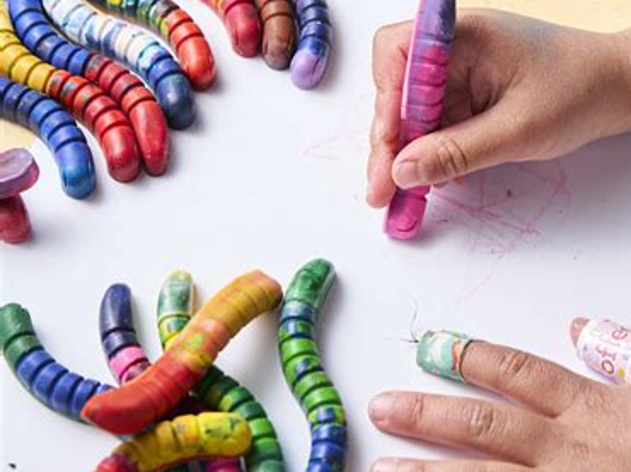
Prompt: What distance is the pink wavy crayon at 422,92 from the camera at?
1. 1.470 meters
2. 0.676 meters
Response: 2

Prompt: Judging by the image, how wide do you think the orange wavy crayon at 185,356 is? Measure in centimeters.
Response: 1.4 centimeters

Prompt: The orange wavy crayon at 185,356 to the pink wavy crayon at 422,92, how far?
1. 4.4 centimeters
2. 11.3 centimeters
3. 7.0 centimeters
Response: 2

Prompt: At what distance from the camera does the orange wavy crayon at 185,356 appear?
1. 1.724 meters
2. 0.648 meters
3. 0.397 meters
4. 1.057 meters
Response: 2

